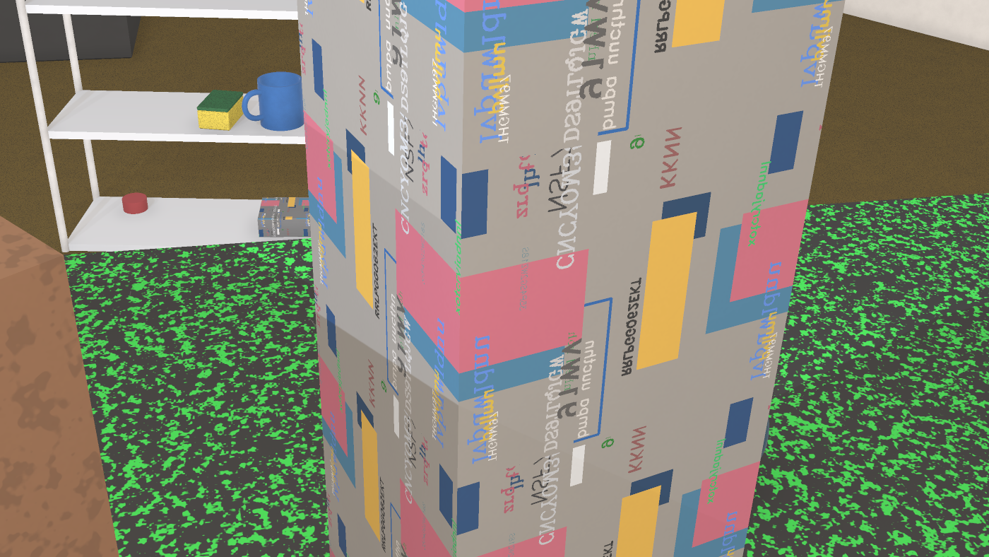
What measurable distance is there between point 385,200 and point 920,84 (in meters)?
3.067

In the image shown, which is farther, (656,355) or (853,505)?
(853,505)

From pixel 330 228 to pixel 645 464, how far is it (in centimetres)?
7.7

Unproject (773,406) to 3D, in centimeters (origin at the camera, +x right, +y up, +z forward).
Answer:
(9.3, -4.3, 38.2)

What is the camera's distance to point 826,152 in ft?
8.510

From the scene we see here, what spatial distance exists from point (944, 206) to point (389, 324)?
0.387m

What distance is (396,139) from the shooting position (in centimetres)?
18.3

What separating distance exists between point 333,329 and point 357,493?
0.038 m

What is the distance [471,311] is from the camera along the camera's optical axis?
0.575 ft

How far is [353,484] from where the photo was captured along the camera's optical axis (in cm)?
25.2

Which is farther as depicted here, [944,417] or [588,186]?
[944,417]

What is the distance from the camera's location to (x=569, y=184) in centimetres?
17.2

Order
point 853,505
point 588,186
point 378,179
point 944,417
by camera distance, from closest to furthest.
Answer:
point 588,186 → point 378,179 → point 853,505 → point 944,417

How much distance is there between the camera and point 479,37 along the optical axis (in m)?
0.154

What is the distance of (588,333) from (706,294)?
24mm

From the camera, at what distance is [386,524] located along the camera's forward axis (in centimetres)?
23.5

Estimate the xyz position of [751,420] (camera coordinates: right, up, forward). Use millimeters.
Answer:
(50, -27, 220)

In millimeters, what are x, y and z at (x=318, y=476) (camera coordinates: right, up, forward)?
(-53, -60, 345)

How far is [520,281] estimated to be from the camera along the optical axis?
17.7cm

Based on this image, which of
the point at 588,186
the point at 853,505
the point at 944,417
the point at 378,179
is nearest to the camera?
the point at 588,186

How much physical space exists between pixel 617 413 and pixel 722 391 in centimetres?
2.3

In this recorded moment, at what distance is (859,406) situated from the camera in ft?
1.259

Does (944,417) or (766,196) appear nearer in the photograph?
(766,196)
